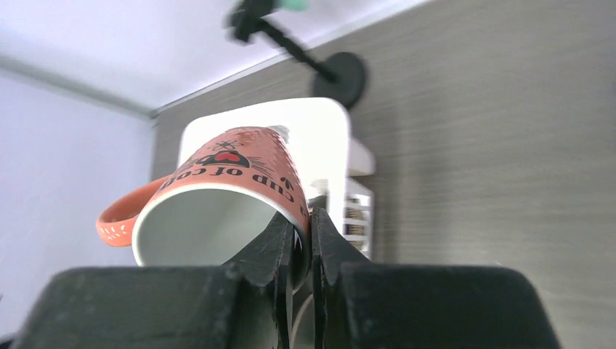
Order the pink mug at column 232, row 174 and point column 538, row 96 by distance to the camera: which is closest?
pink mug at column 232, row 174
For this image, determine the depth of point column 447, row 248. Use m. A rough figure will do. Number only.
0.40
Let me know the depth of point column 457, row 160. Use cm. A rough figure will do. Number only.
41
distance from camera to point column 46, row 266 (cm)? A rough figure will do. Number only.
73
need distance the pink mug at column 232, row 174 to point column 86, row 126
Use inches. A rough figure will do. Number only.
36
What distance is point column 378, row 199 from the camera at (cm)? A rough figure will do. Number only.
47
